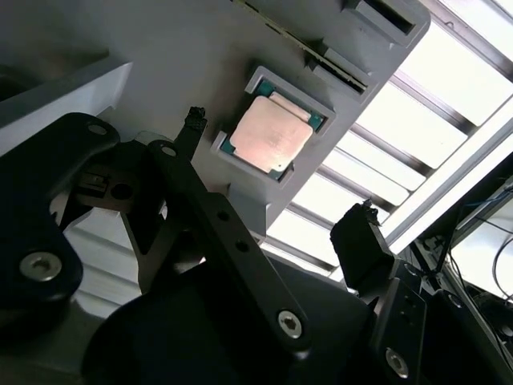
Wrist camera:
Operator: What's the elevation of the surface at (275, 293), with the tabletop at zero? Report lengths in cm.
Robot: 16
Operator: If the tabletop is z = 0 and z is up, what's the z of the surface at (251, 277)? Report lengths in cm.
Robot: 16
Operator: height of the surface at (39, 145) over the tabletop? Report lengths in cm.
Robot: 13
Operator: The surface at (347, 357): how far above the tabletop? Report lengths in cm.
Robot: 17
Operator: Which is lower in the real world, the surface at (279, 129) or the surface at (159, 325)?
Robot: surface at (279, 129)
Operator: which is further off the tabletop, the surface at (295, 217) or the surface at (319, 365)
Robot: surface at (319, 365)
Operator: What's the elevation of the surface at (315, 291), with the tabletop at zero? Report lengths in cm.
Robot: 15
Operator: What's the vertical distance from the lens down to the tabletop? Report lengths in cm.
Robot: 21
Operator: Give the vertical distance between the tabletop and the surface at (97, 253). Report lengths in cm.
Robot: 0
